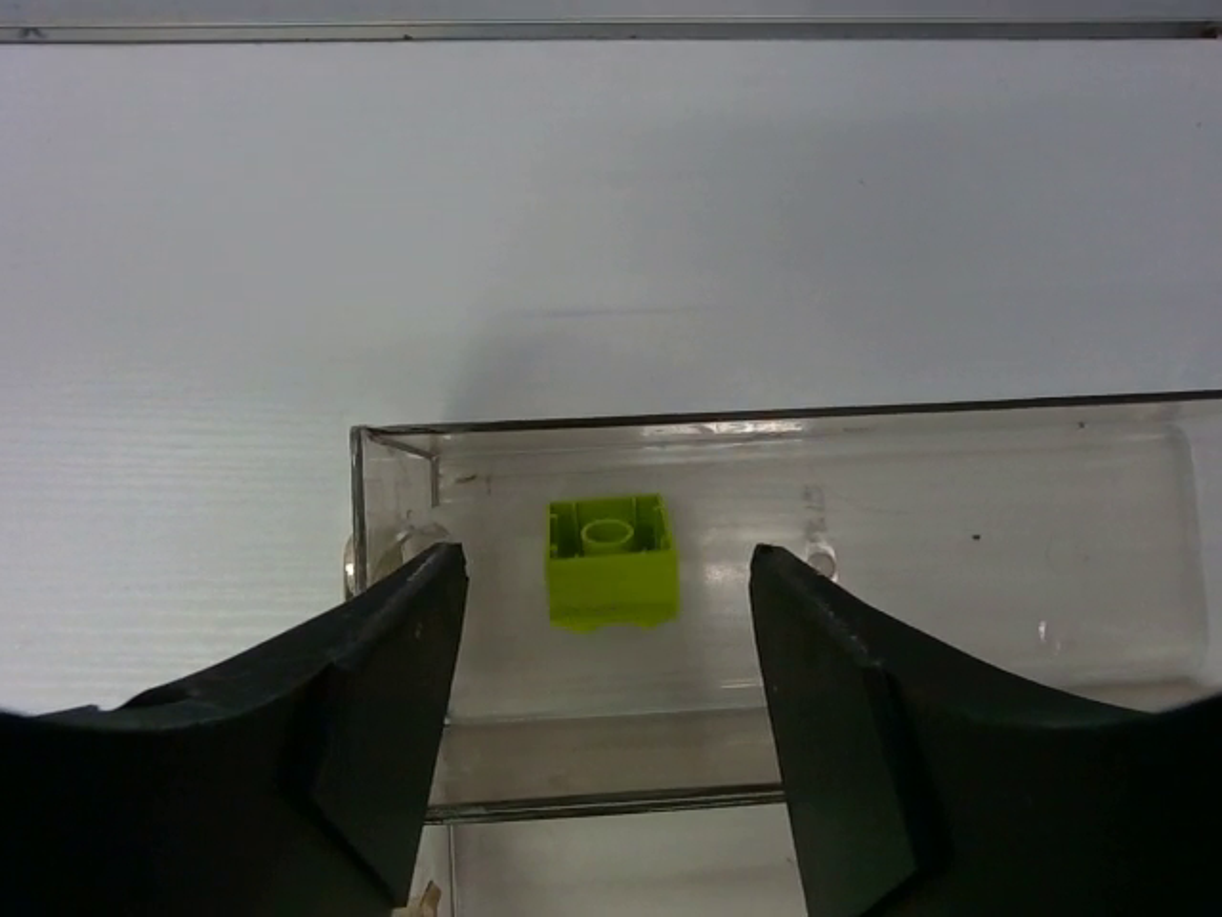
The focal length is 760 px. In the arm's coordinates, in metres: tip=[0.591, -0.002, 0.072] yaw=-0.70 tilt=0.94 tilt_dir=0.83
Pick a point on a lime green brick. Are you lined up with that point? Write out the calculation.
Lime green brick: at (613, 562)
Going straight down, the gripper lands at: (598, 550)
Error right in the image ≈ 0.004 m
Error up in the image ≈ -0.003 m
Image right, in the arm's axes = (cos(yaw), sin(yaw)) = (cos(-0.70), sin(-0.70)) = (0.765, -0.644)
Image up, in the arm's axes = (-sin(yaw), cos(yaw)) = (0.644, 0.765)
Move = error right × image right + error up × image up = 0.004 × (0.765, -0.644) + (-0.003) × (0.644, 0.765) = (0.001, -0.005) m
New position = tip + move = (0.591, -0.002) + (0.001, -0.005) = (0.592, -0.007) m
Length of the move = √(0.001² + (-0.005)²) = 0.005 m
Lined up (within 0.02 m)? 0.005 < 0.02, so yes
